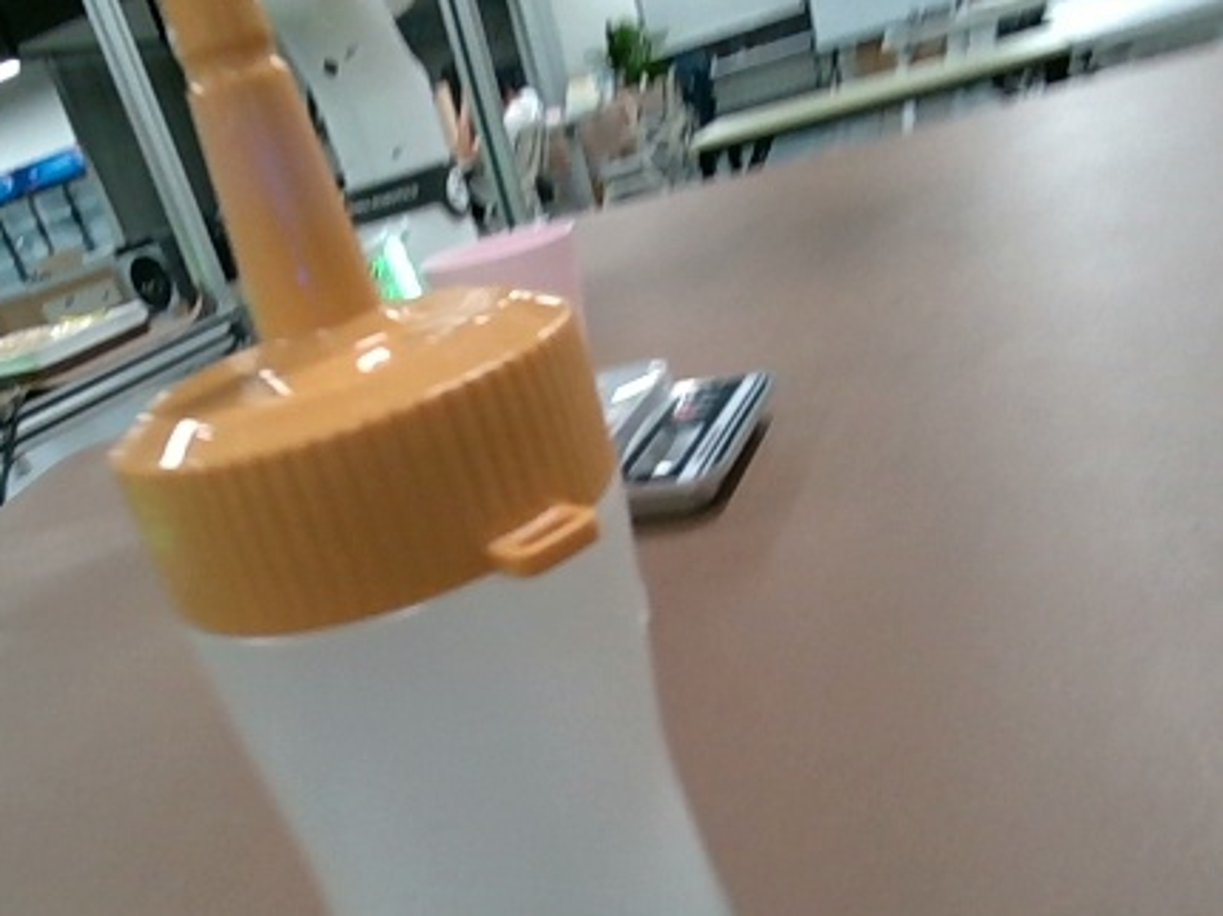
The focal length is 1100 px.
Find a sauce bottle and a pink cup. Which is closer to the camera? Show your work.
Sauce bottle: pixel (504, 880), depth ≈ 13.2 cm
Pink cup: pixel (521, 248), depth ≈ 49.8 cm
Compare the depths: 13.2 < 49.8
Answer: sauce bottle
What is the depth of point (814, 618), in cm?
36.8
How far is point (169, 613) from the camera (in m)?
0.560
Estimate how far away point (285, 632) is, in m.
0.114
